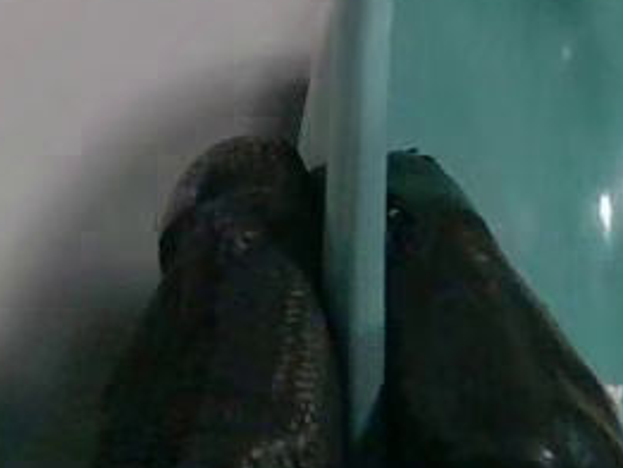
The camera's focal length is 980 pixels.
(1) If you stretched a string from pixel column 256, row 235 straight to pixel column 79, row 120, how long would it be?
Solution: About 2.8 inches
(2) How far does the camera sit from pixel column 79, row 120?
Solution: About 5.3 inches
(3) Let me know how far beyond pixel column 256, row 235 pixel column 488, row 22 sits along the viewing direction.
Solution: About 4.8 inches
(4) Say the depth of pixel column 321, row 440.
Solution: About 2.5 inches
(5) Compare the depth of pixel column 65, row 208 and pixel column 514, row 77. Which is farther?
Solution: Pixel column 514, row 77
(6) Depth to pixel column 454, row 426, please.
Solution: About 2.5 inches
